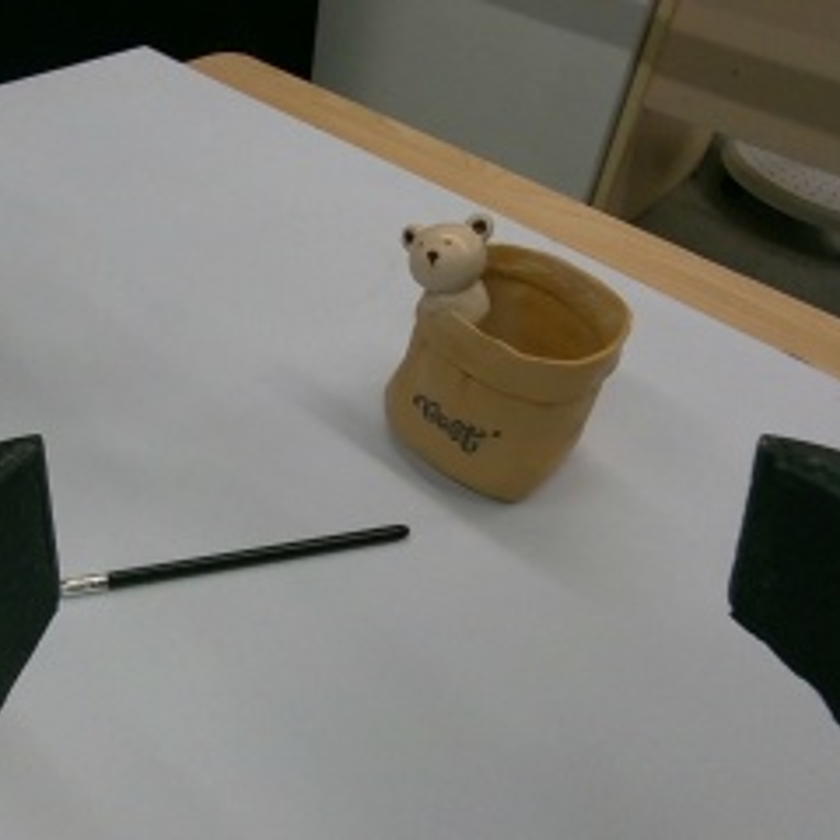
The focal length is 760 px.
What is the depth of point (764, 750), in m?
0.24
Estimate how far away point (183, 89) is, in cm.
58.8
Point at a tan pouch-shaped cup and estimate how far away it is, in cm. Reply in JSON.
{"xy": [491, 390], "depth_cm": 27.5}
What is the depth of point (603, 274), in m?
0.44
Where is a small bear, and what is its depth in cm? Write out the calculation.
Pixel: (446, 246)
Endpoints: (448, 225), (448, 309)
Size in pixels = 309 - 225 = 84 px
Physical size ≈ 2.9 cm
Depth = focal length · physical size / size in pixels = 760 · 2.9 / 84 = 26.2 cm
